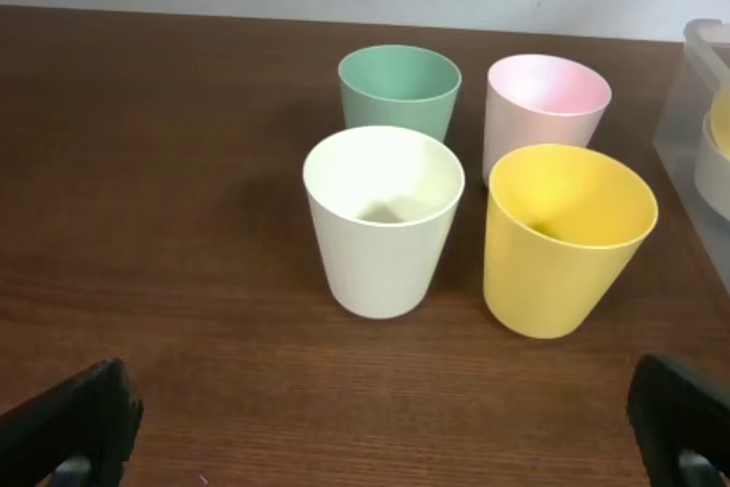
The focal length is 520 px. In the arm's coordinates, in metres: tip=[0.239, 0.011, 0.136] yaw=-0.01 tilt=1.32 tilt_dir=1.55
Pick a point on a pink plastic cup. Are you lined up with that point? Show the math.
Pink plastic cup: at (548, 95)
Where the gripper would land if lowered vertically: below the image
Gap right in the image ≈ 0.113 m
Gap up in the image ≈ 0.273 m
Image right, in the arm's axes = (cos(yaw), sin(yaw)) = (cos(-0.01), sin(-0.01)) = (1.000, -0.010)
Image up, in the arm's axes = (-sin(yaw), cos(yaw)) = (0.010, 1.000)
Move = gap right × image right + gap up × image up = 0.113 × (1.000, -0.010) + 0.273 × (0.010, 1.000) = (0.116, 0.272) m
Goal = tip + move = (0.239, 0.011) + (0.116, 0.272) = (0.355, 0.283) m
Distance to move = √(0.116² + 0.272²) = 0.296 m
Lined up (within 0.02 m)? 0.296 ≥ 0.02, so no
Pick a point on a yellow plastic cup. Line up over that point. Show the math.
Yellow plastic cup: at (572, 205)
Where the gripper would land if lowered vertically: below the image
Gap right in the image ≈ 0.105 m
Gap up in the image ≈ 0.167 m
Image right, in the arm's axes = (cos(yaw), sin(yaw)) = (cos(-0.01), sin(-0.01)) = (1.000, -0.010)
Image up, in the arm's axes = (-sin(yaw), cos(yaw)) = (0.010, 1.000)
Move = gap right × image right + gap up × image up = 0.105 × (1.000, -0.010) + 0.167 × (0.010, 1.000) = (0.107, 0.166) m
Goal = tip + move = (0.239, 0.011) + (0.107, 0.166) = (0.346, 0.177) m
Distance to move = √(0.107² + 0.166²) = 0.197 m
Already lined up (within 0.02 m)? 0.197 ≥ 0.02, so no
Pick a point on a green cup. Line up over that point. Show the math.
Green cup: at (398, 79)
Where the gripper would land if lowered vertically: below the image
Gap right in the image ≈ 0.009 m
Gap up in the image ≈ 0.284 m
Image right, in the arm's axes = (cos(yaw), sin(yaw)) = (cos(-0.01), sin(-0.01)) = (1.000, -0.010)
Image up, in the arm's axes = (-sin(yaw), cos(yaw)) = (0.010, 1.000)
Move = gap right × image right + gap up × image up = 0.009 × (1.000, -0.010) + 0.284 × (0.010, 1.000) = (0.012, 0.284) m
Goal = tip + move = (0.239, 0.011) + (0.012, 0.284) = (0.251, 0.295) m
Distance to move = √(0.012² + 0.284²) = 0.284 m
Already lined up (within 0.02 m)? 0.284 ≥ 0.02, so no
